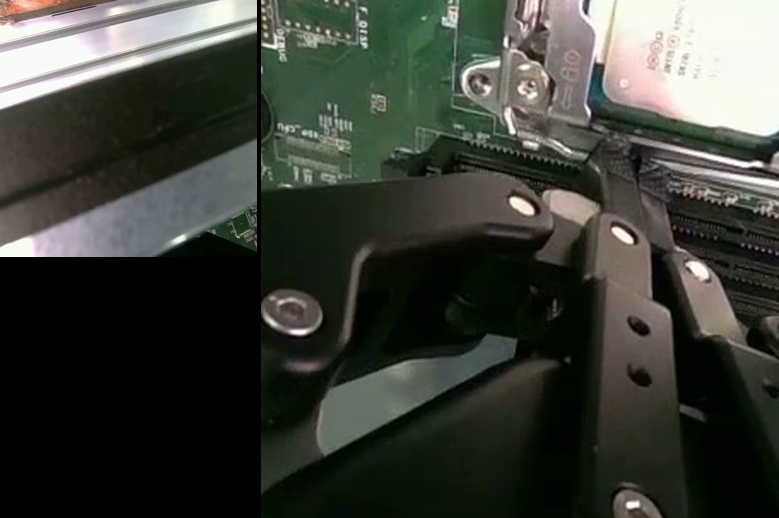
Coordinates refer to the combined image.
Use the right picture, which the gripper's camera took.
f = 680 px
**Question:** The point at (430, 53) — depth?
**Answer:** 6.1 inches.

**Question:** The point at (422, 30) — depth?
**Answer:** 6.0 inches.

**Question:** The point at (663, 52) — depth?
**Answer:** 5.2 inches.

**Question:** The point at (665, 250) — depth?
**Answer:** 4.8 inches.

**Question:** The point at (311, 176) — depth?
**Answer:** 7.3 inches.

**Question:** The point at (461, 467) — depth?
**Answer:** 2.8 inches.

